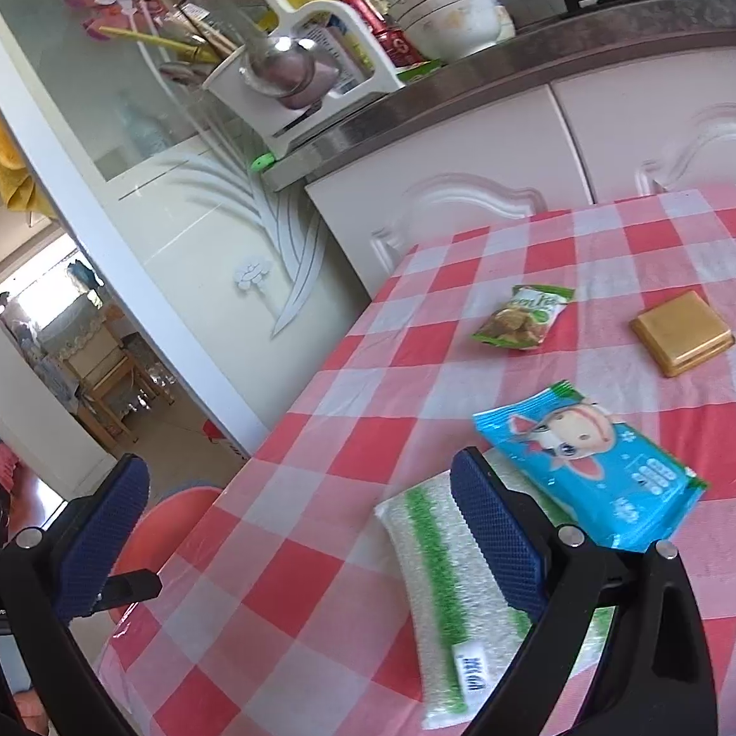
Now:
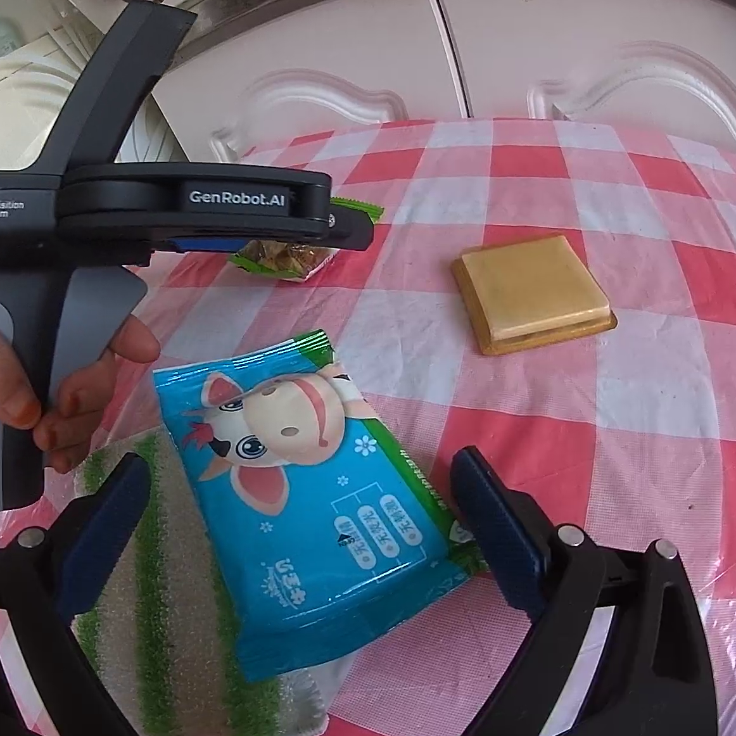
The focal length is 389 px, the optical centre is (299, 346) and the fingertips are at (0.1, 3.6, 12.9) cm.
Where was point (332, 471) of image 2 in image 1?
[617, 452]
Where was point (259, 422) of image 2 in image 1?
[564, 435]
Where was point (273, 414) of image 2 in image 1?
[569, 429]
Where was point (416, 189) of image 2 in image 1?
[585, 272]
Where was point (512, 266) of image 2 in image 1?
[670, 317]
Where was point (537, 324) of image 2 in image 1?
[693, 351]
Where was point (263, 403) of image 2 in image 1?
[560, 424]
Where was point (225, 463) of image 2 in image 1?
[559, 459]
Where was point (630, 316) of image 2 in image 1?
out of view
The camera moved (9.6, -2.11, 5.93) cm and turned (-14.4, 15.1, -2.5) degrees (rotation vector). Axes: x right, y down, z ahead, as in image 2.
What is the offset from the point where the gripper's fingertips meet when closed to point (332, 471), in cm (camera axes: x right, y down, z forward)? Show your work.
Match in image 1: (617, 452)
Lens distortion: too large to triangulate
Depth: about 11.2 cm
Right of the camera = (x - centre x) * depth / focal length = (332 - 299) * 11.2 / 389 = 1.0 cm
Down from the camera = (y - centre y) * depth / focal length = (471 - 346) * 11.2 / 389 = 3.6 cm
From the fingertips = (right, down, depth) - fingertips = (1.0, 3.6, 11.2) - (0.1, 3.6, 12.9) = (0.9, 0.0, -1.7) cm
If I closed now, would that point be between the fingertips? yes
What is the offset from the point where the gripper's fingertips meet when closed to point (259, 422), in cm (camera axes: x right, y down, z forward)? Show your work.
Match in image 1: (564, 435)
Lens distortion: too large to triangulate
Depth: about 12.8 cm
Right of the camera = (x - centre x) * depth / focal length = (259 - 299) * 12.8 / 389 = -1.3 cm
Down from the camera = (y - centre y) * depth / focal length = (422 - 346) * 12.8 / 389 = 2.5 cm
From the fingertips = (right, down, depth) - fingertips = (-1.3, 2.5, 12.8) - (0.1, 3.6, 12.9) = (-1.4, -1.1, -0.1) cm
If I closed now, would that point be between the fingertips? maybe
